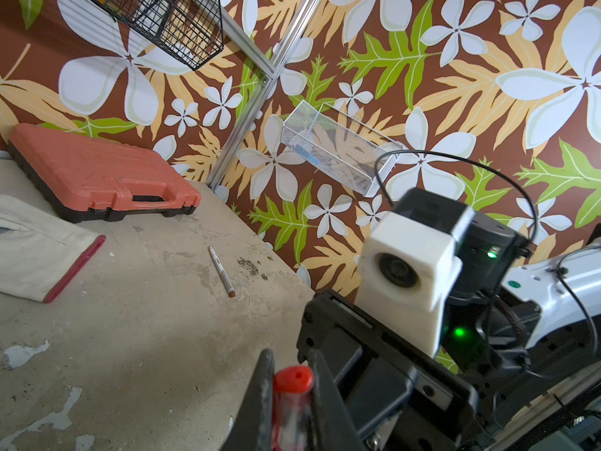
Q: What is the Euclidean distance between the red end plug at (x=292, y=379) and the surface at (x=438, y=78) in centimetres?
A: 73.7 cm
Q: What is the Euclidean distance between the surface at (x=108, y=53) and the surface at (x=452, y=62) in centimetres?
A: 72.3 cm
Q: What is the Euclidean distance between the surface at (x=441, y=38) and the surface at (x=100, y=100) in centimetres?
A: 75.8 cm
